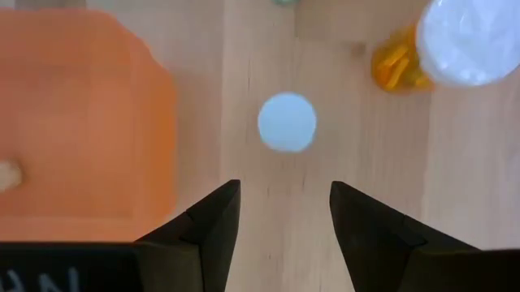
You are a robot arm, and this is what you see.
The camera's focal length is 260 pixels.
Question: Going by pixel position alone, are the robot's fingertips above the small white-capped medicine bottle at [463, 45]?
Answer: no

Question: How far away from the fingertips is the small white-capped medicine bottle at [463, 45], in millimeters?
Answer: 97 millimeters

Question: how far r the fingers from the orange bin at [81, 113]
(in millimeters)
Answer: 159 millimeters

